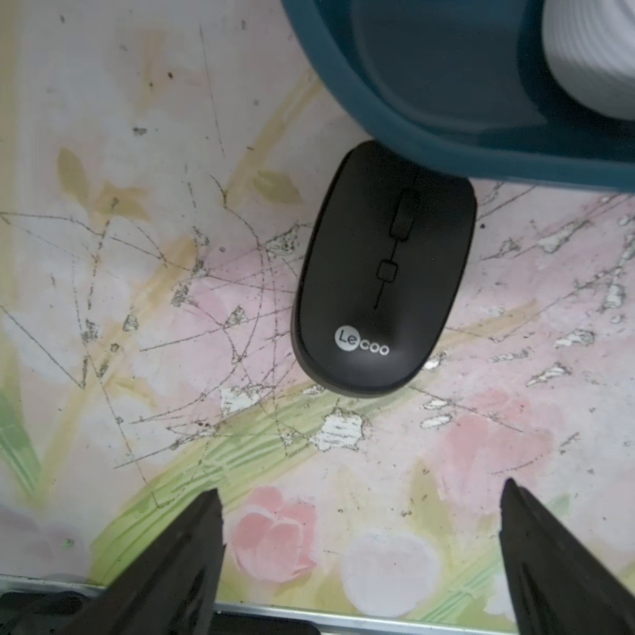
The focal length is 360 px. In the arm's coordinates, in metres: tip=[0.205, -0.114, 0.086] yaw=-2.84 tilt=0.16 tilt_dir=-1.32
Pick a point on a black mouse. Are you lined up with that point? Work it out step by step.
Black mouse: at (384, 268)
Where the gripper would land: (362, 403)
Error right in the image ≈ 0.008 m
Error up in the image ≈ 0.052 m
Image right, in the arm's axes = (cos(yaw), sin(yaw)) = (cos(-2.84), sin(-2.84)) = (-0.955, -0.297)
Image up, in the arm's axes = (-sin(yaw), cos(yaw)) = (0.297, -0.955)
Move = error right × image right + error up × image up = 0.008 × (-0.955, -0.297) + 0.052 × (0.297, -0.955) = (0.008, -0.052) m
Target = tip + move = (0.205, -0.114) + (0.008, -0.052) = (0.213, -0.166) m
Distance to move = √(0.008² + (-0.052)²) = 0.053 m
Lined up (within 0.02 m)? 0.053 ≥ 0.02, so no
